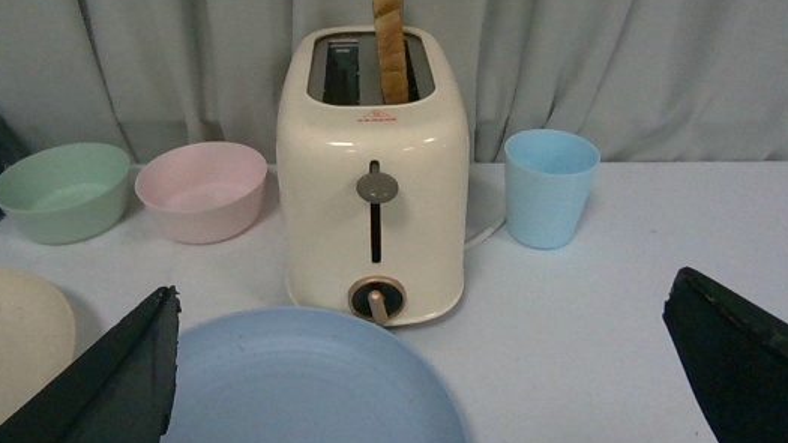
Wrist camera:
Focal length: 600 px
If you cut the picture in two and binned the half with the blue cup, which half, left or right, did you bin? Right
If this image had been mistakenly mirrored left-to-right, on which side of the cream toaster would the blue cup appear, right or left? Left
